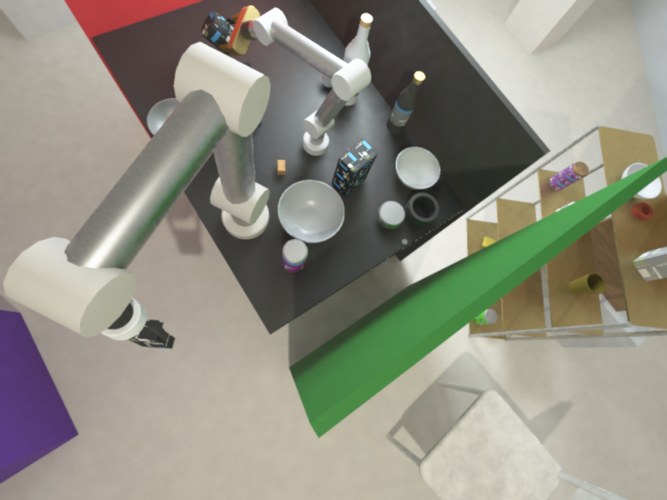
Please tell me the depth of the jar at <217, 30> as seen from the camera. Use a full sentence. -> Looking through the camera, the jar at <217, 30> is about 1037 mm away.
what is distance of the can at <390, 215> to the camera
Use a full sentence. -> The distance from the camera to the can at <390, 215> is 1071 mm.
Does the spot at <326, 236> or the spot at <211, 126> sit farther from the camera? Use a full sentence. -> For the spot at <326, 236> versus the spot at <211, 126>, the deeper object is the spot at <326, 236>.
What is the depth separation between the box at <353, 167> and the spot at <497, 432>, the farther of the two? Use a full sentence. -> From the camera, the spot at <497, 432> is more distant than the box at <353, 167> by 369 mm.
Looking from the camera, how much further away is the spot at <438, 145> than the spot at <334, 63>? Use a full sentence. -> In this image, the spot at <438, 145> is behind the spot at <334, 63> by roughly 404 mm.
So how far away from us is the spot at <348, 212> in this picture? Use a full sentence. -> Along the camera's viewing axis, the spot at <348, 212> is 1093 mm out.
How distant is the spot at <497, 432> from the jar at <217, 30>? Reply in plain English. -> Straight-line distance, the jar at <217, 30> to the spot at <497, 432>: 1703 mm.
